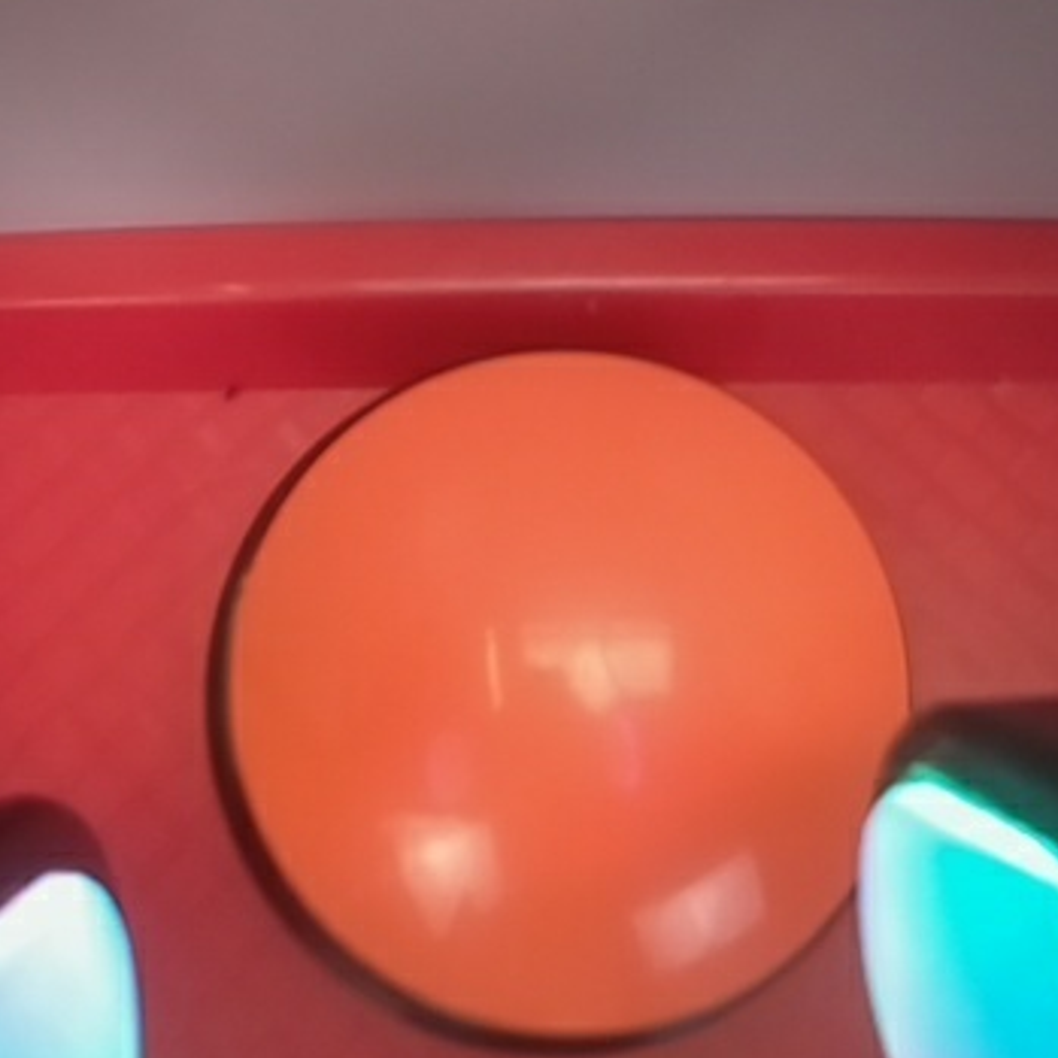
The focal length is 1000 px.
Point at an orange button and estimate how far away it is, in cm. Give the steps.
Position in the image: (559, 686)
Edges: (448, 1013), (670, 371)
Size in pixels = √((670 − 448)² + (1013 − 371)²) = 679 px
Real size ≈ 6.9 cm
Depth = focal length × real size ÷ size in pixels = 1000 × 6.9 ÷ 679 = 10.2 cm
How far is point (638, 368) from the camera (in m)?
0.110
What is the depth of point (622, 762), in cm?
9.8
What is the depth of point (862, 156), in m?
0.127
